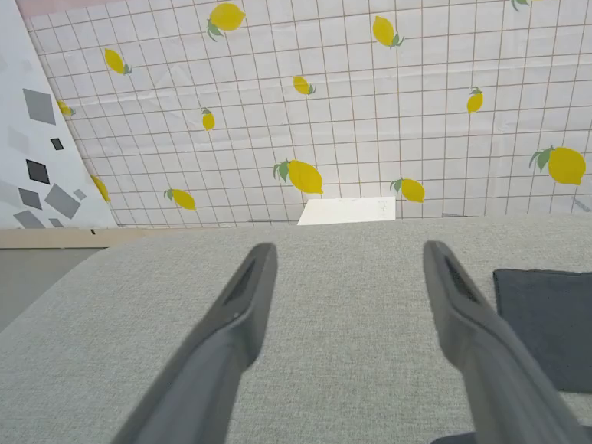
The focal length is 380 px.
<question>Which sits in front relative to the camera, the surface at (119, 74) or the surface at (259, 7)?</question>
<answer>the surface at (259, 7)</answer>
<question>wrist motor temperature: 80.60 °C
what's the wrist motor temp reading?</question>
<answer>80.60 °C</answer>
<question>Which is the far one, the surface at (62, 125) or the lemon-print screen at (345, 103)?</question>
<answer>the surface at (62, 125)</answer>
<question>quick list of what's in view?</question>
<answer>patterned backdrop, grey surface, dark flat item, white flat piece, gripper fingers</answer>
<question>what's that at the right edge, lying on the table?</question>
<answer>It's a dark grey, flat rectangular item that looks like a folded cloth.</answer>
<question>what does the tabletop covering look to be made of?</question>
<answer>grey woven fabric</answer>
